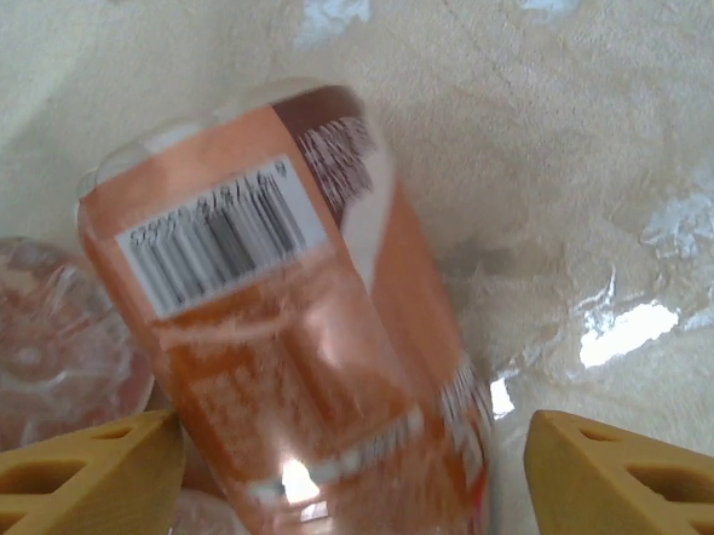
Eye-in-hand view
I want to know how far the point at (385, 519) is from the camera. Answer in a sentence. Answer: From the viewpoint of this photo, the point at (385, 519) is 8.2 cm away.
If you measured straight from the brown-labelled bottle at (294, 337) to the point at (631, 113) with a ruler, what would you get? Answer in a sentence. Answer: A straight line from the brown-labelled bottle at (294, 337) to the point at (631, 113) would be 8.7 cm long.
Where along the depth axis is the point at (196, 246), counting from the camera? Answer in a sentence. Answer: In this image, the depth of the point at (196, 246) is roughly 7.0 cm.
Seen from the camera, which is farther off, the point at (631, 113) or the brown-labelled bottle at (294, 337)? Answer in a sentence. Answer: Of the point at (631, 113) and the brown-labelled bottle at (294, 337), the one farther from the camera is the point at (631, 113).
How far does the point at (458, 125) lie from the point of view of this shot? Answer in a sentence. Answer: The distance between the camera and the point at (458, 125) comes out to 11.1 cm.
What's the distance from my viewpoint to the point at (65, 33)? Answer in a sentence. Answer: From the lens, the point at (65, 33) is about 12.5 cm away.
depth of the point at (528, 137)
Answer in a sentence. Answer: In camera coordinates, the point at (528, 137) has a depth of 10.8 cm.
